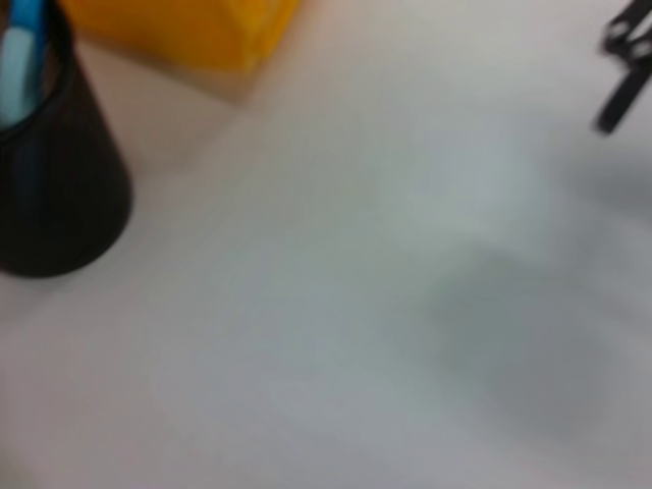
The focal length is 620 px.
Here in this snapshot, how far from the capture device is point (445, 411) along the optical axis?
26.7 cm

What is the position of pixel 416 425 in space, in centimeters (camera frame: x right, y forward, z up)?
(4.1, 26.4, -7.6)

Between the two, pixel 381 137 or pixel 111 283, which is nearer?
pixel 111 283

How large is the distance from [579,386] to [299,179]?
0.159 m

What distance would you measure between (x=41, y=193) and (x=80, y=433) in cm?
9.9

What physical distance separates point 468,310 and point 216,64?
0.553 ft

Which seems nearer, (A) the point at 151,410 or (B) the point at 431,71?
(A) the point at 151,410

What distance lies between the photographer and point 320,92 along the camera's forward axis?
327mm

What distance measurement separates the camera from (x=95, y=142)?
23.9cm

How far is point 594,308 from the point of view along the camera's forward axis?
291 mm

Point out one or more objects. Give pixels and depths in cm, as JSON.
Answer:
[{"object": "pen holder", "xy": [52, 194], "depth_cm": 23.0}, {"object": "yellow bin", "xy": [194, 32], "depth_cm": 28.4}]

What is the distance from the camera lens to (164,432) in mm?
255

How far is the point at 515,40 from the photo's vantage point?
35.2cm

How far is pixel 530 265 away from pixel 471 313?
40 mm

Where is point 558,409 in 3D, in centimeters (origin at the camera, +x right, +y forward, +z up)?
(10.3, 27.1, -7.0)

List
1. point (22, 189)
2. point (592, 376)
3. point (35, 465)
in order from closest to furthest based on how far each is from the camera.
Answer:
point (22, 189) < point (35, 465) < point (592, 376)

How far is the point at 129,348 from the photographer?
26.7cm

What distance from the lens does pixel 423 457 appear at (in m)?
0.259
